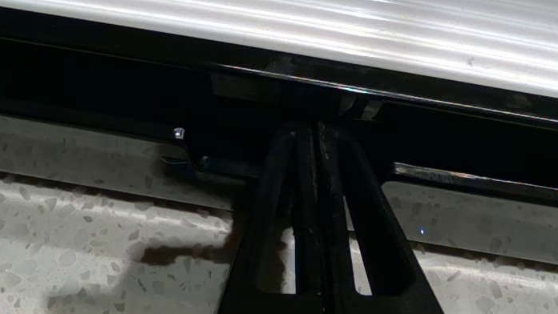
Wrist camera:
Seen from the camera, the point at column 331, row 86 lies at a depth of 0.103 m.
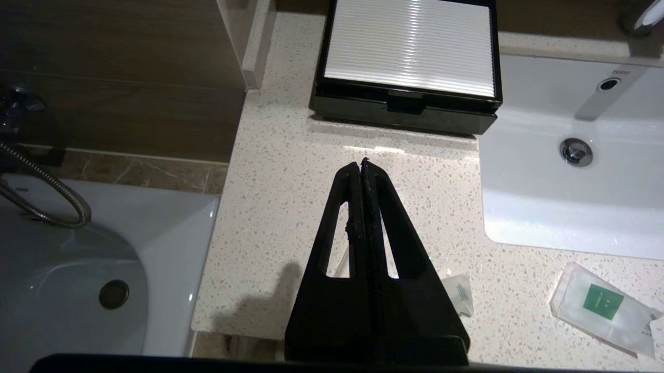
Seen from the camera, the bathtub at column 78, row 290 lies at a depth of 0.947 m.
